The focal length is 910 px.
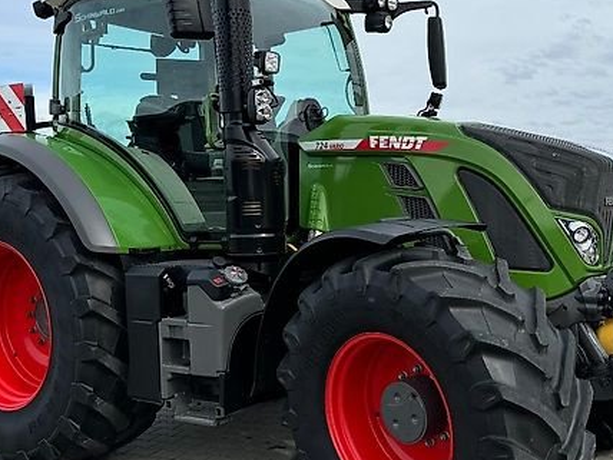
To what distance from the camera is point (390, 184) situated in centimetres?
402

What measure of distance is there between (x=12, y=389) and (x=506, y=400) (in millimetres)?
3160

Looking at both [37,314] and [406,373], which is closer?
[406,373]

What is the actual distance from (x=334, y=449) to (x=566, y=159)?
1.58 meters

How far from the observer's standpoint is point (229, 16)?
4088mm

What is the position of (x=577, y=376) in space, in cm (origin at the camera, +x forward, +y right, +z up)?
(368, 112, -61)

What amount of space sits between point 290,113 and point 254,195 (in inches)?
23.9

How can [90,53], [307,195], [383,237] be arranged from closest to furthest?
[383,237] → [307,195] → [90,53]

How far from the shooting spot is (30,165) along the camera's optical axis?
4.69 metres

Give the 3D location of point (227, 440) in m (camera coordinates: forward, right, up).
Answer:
(5.37, -0.47, -1.24)

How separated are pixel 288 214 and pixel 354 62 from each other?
3.98 feet

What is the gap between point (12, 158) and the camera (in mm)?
4799

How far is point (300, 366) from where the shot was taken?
12.0 ft

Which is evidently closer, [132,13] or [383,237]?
[383,237]

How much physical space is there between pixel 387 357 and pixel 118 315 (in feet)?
4.91

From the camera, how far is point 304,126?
181 inches

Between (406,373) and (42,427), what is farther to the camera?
(42,427)

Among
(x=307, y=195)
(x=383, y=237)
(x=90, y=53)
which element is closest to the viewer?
(x=383, y=237)

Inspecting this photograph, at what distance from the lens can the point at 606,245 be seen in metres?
4.04

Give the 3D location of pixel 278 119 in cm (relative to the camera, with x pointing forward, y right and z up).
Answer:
(455, -13, 55)

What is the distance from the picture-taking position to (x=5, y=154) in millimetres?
4843

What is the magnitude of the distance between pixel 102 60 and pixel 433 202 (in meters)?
2.18

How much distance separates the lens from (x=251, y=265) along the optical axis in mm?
4344
